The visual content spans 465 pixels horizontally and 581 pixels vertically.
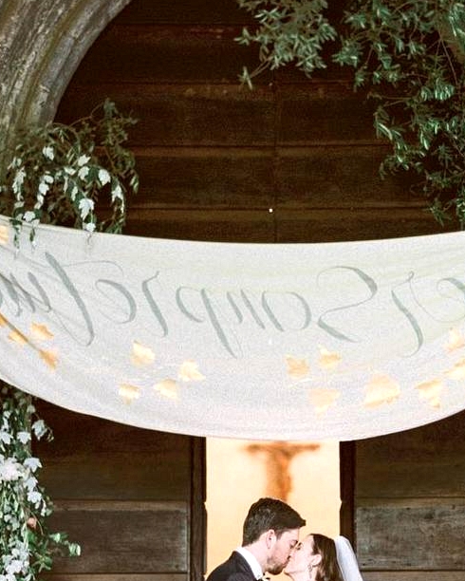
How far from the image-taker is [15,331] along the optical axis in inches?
225

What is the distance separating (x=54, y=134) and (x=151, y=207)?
20.1 inches

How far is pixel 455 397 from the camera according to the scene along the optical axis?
558 centimetres

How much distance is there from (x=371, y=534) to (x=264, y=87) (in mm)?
1929

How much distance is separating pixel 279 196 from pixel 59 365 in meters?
1.28

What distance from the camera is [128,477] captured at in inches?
243

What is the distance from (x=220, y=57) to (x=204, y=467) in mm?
1733

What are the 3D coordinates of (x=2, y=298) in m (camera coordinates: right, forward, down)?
(-0.87, 5.75, 0.03)

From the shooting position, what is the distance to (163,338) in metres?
5.72

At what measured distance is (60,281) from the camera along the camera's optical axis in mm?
5772

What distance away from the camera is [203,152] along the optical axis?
21.1 ft

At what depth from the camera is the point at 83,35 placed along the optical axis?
6.33 meters

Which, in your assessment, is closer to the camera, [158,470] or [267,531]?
[267,531]

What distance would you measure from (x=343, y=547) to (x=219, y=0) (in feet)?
8.19

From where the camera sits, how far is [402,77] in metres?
6.10

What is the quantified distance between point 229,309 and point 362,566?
3.97 feet

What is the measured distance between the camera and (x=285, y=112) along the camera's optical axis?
21.1 ft

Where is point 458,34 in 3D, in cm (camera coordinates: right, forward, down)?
(86, 583, -97)

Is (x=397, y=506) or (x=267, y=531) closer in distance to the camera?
(x=267, y=531)

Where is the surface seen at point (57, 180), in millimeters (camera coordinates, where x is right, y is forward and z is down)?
(-686, 5979, -428)

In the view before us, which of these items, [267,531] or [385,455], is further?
[385,455]
